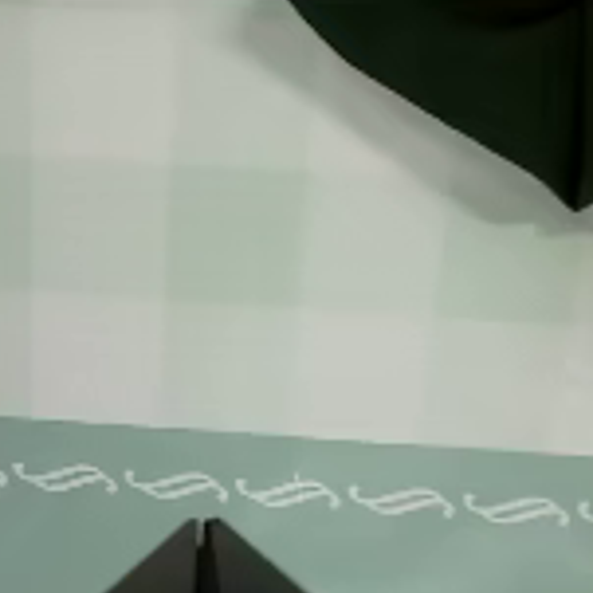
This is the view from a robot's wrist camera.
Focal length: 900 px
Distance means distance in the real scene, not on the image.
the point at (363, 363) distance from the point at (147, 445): 7.6 centimetres.
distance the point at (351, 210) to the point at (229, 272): 4.2 centimetres.
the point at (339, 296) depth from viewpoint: 28.5 centimetres.
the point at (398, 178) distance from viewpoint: 27.9 centimetres.
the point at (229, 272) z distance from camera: 28.2 centimetres.
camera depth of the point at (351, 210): 28.0 centimetres.
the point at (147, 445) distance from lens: 29.3 centimetres.
